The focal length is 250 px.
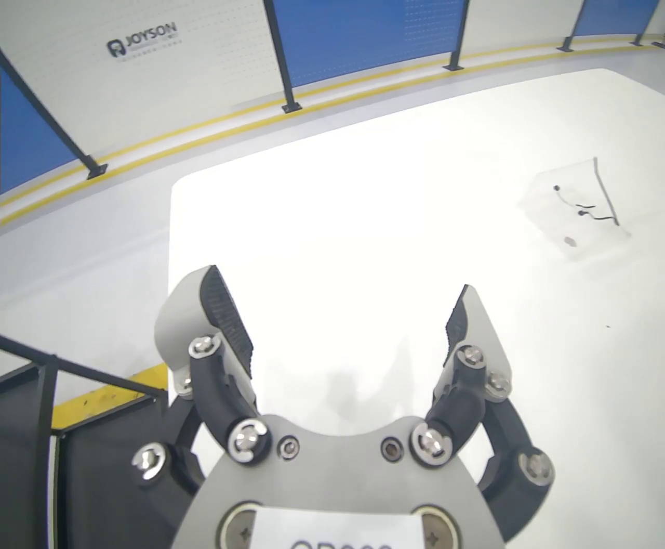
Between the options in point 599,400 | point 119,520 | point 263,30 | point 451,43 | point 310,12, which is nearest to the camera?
point 599,400

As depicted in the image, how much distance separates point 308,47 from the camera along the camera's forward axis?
1.58 meters

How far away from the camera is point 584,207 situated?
27.3 cm

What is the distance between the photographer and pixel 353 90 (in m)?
1.88

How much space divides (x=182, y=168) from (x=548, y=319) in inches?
72.93

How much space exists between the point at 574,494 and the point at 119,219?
6.009ft

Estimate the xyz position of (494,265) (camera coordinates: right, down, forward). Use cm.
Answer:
(15.2, -0.9, 24.0)

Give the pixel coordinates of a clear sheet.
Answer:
[550, 207]

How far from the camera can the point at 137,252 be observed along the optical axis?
3.757ft

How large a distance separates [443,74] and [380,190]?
2394 millimetres

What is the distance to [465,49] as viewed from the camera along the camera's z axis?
1919 mm

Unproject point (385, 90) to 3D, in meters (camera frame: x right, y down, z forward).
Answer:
(0.356, -1.434, 1.882)

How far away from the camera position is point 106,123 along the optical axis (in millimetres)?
1216

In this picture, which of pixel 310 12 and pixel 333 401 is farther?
pixel 310 12

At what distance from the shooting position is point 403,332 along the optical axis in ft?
0.68

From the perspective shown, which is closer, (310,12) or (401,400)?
(401,400)

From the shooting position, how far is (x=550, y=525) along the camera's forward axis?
129 mm

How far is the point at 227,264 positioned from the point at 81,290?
133.4 centimetres
